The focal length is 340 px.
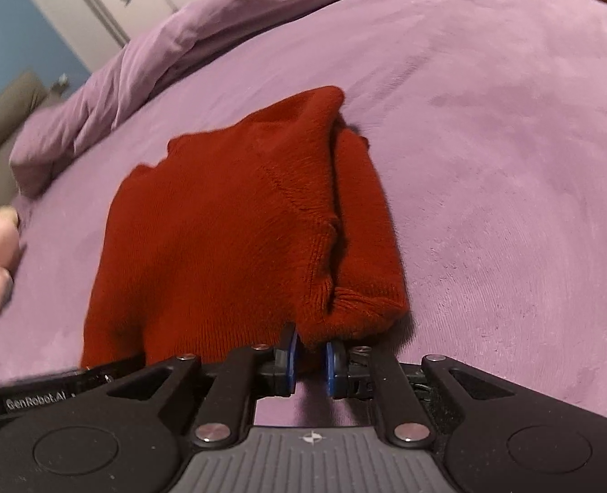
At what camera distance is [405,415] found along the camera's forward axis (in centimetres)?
6.0

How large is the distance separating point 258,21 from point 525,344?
82.0 cm

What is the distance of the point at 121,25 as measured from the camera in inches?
66.93

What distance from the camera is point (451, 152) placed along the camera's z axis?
0.601ft

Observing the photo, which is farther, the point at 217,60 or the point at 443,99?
the point at 217,60

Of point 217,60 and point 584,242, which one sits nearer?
point 584,242

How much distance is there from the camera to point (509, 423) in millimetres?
51

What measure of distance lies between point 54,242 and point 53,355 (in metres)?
0.326

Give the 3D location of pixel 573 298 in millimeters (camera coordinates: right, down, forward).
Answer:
(106, 20, 100)

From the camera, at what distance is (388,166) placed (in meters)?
0.201

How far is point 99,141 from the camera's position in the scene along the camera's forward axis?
0.883m

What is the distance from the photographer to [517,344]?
10.4cm

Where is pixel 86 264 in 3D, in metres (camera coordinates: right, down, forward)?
(-0.271, 0.021, 0.357)

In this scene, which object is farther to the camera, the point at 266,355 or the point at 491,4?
the point at 491,4

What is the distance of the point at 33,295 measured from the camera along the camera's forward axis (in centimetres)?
42.4

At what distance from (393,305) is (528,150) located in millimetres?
126

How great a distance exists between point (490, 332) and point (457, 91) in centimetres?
18.7

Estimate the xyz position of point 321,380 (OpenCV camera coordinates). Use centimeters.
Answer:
(0.8, 5.9, 14.0)

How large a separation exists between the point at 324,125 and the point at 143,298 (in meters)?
0.163

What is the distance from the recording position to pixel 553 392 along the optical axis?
0.085m

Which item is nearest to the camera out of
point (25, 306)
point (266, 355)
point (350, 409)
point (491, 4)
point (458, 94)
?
point (266, 355)

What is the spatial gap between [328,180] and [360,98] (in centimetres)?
13.2

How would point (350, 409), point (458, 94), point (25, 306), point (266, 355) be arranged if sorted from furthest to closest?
1. point (25, 306)
2. point (458, 94)
3. point (350, 409)
4. point (266, 355)
